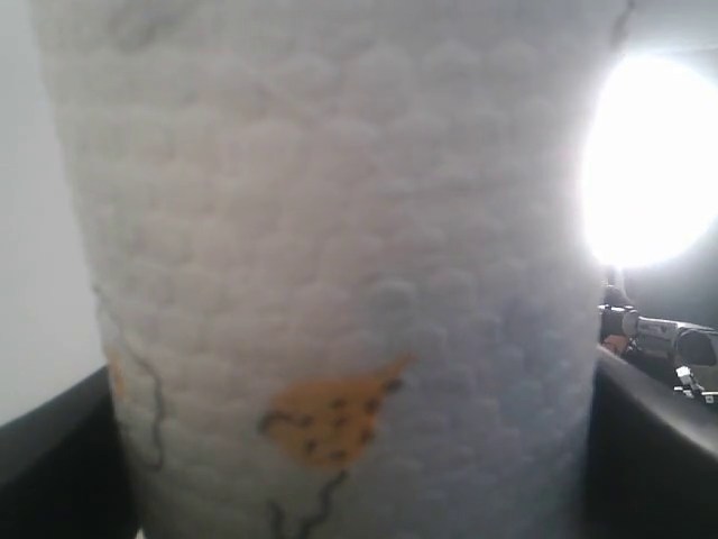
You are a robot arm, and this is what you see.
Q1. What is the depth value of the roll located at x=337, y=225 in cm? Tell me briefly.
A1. Somewhere near 5.8 cm.

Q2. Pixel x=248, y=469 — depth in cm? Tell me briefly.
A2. 6.5 cm or so.

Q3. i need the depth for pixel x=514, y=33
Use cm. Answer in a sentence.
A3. Pixel x=514, y=33 sits about 5.6 cm away.

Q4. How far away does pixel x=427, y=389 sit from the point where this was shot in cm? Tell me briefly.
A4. About 6.5 cm from the camera.

